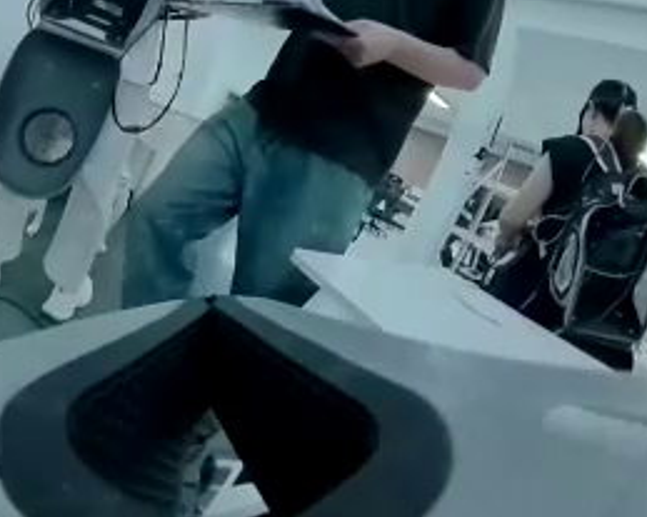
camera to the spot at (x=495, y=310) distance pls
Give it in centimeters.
~94.8 cm
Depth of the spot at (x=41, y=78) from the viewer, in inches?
~27.2 in
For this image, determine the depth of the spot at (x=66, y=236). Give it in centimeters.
~105.8 cm
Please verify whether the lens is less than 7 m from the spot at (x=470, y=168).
Yes
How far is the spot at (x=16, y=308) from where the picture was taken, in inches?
~41.4 in
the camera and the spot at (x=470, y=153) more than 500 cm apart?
No
